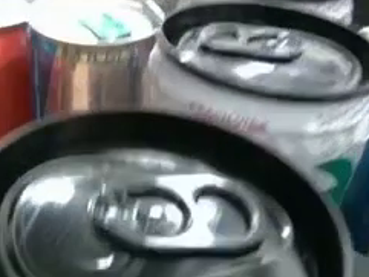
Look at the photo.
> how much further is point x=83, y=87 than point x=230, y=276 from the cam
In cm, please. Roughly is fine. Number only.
10
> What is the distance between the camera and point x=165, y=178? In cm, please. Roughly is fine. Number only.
8
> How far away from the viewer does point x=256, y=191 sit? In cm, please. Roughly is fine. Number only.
8
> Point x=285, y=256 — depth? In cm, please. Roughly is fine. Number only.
7
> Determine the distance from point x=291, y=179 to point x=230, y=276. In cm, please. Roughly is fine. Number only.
2
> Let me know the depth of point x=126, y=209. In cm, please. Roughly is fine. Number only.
7
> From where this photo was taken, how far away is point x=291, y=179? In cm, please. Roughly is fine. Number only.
8
